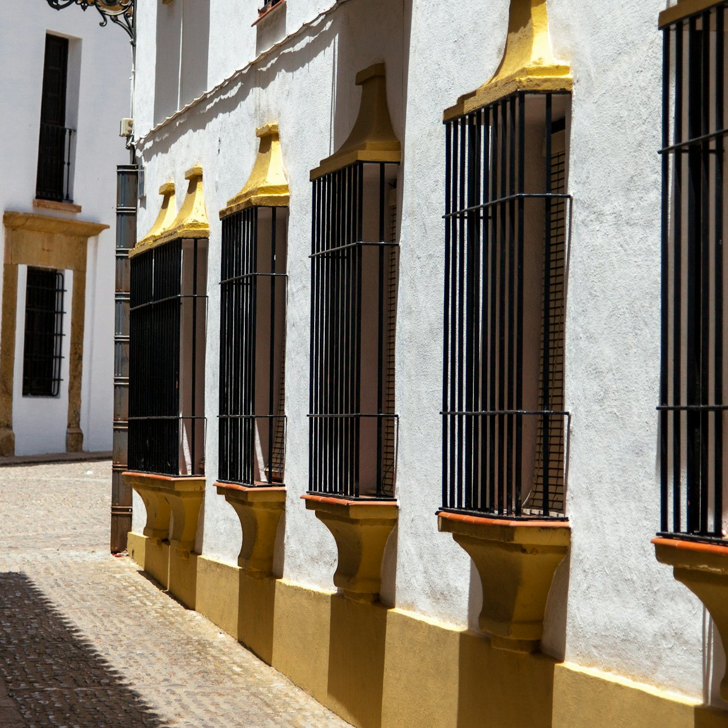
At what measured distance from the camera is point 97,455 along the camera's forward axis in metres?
23.8

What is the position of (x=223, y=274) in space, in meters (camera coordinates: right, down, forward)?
(-1.04, -0.67, 9.61)

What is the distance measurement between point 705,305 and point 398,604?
3174mm

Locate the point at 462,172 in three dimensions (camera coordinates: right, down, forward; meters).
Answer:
(0.45, -0.86, 5.84)

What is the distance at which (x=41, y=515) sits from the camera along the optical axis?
16266 millimetres

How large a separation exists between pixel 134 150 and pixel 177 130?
1.86m

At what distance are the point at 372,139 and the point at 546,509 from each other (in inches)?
108

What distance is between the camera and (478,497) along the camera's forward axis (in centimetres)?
562

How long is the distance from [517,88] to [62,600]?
7.36 metres

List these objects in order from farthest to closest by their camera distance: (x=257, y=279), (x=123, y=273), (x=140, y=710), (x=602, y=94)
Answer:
(x=123, y=273), (x=257, y=279), (x=140, y=710), (x=602, y=94)

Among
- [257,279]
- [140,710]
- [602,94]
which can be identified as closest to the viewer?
[602,94]

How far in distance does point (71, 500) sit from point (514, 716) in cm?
1307

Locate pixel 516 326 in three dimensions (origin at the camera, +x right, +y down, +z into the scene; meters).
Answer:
(0.63, -0.15, 5.34)

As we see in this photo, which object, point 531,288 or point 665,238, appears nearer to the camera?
point 665,238

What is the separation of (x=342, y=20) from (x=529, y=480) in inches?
143

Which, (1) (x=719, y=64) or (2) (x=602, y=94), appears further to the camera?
(2) (x=602, y=94)

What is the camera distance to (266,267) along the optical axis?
9.30m

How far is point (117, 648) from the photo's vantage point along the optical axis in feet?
30.5

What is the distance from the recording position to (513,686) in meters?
5.44

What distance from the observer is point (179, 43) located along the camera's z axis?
1202 centimetres

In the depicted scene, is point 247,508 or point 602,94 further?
point 247,508

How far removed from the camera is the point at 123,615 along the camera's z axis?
1059 cm

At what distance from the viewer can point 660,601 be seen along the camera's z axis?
14.9 feet
